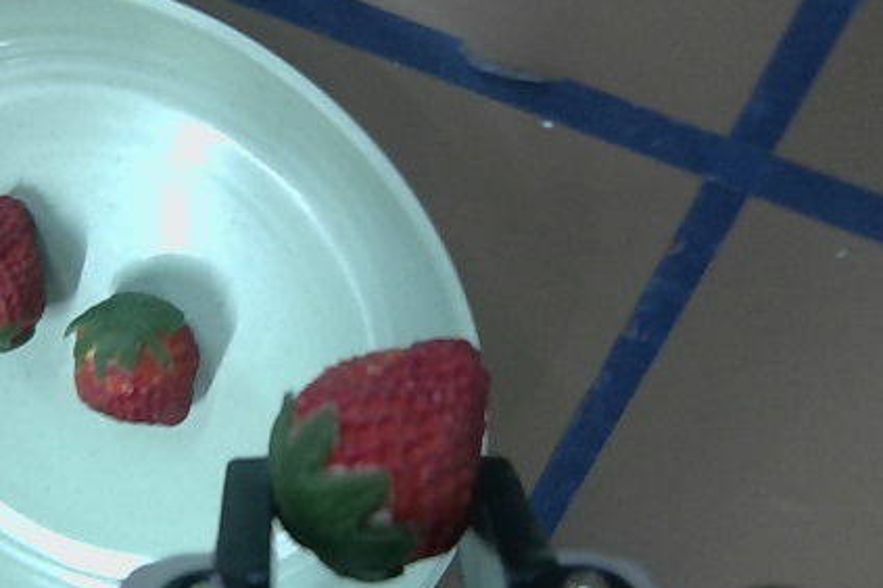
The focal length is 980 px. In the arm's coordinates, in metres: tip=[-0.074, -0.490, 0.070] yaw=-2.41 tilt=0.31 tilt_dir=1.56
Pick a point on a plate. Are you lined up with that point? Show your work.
Plate: pixel (184, 172)
Spot straight below the gripper: (370, 510)
Gap right in the picture ≈ -0.056 m
Gap up in the picture ≈ 0.029 m
Picture right, in the arm's axes = (cos(yaw), sin(yaw)) = (cos(-2.41), sin(-2.41)) = (-0.744, -0.668)
Picture up, in the arm's axes = (-sin(yaw), cos(yaw)) = (0.668, -0.744)
Move = gap right × picture right + gap up × picture up = -0.056 × (-0.744, -0.668) + 0.029 × (0.668, -0.744) = (0.061, 0.016) m
New position = tip + move = (-0.074, -0.490) + (0.061, 0.016) = (-0.013, -0.474) m
Distance to move = √(0.061² + 0.016²) = 0.063 m
Lined up (within 0.02 m)? 0.063 ≥ 0.02, so no
